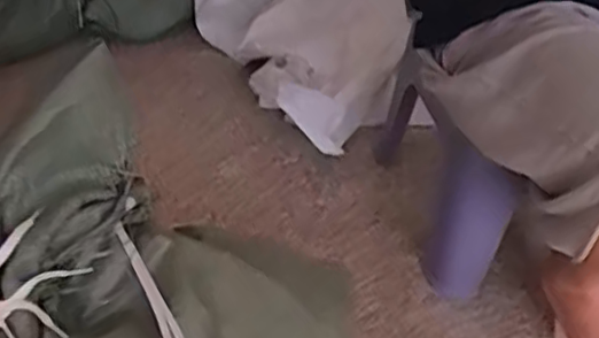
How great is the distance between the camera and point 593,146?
76.0 cm

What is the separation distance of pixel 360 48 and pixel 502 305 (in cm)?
51.4

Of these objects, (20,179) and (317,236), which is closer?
(20,179)

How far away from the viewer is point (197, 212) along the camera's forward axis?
118.7cm

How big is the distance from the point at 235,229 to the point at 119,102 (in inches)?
22.94

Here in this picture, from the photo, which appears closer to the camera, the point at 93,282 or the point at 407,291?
the point at 93,282

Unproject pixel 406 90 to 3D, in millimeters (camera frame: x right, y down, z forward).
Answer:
(184, -134, 1278)

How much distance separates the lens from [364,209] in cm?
125.3

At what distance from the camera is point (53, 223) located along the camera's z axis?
0.59 metres

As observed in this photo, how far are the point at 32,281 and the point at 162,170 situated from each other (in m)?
0.69

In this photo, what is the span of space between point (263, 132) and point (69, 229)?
0.76 m

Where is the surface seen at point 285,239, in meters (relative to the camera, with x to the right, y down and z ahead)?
(-0.022, 0.110, 1.181)

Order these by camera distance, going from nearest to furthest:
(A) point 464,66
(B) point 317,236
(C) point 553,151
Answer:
(C) point 553,151
(A) point 464,66
(B) point 317,236

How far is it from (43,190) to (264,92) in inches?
29.32

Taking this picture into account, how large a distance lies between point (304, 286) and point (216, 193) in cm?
36.9

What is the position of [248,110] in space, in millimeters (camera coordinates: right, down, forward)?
(-93, -106, 1375)

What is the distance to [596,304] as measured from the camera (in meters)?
1.01

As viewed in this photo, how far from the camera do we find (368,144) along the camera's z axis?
1296 millimetres

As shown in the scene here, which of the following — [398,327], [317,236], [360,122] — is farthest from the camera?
[360,122]

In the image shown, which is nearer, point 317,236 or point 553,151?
point 553,151

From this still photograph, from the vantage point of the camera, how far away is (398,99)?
1279 mm

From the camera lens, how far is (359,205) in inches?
49.44

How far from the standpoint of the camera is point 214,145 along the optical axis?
1272mm
